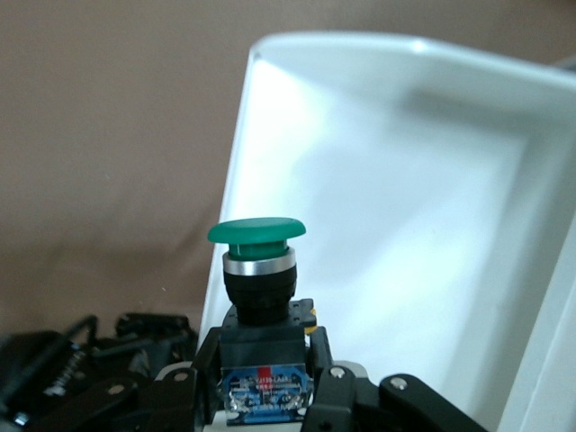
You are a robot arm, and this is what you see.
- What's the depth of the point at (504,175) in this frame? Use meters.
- The point at (504,175) sits about 0.239 m away.
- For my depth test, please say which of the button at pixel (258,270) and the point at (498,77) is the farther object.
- The point at (498,77).
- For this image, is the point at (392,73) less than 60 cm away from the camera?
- Yes.
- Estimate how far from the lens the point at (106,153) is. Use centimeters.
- That's 29.4 cm.
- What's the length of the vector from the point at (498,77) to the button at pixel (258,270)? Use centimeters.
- That's roughly 19.8 cm.
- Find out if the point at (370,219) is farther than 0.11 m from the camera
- Yes.
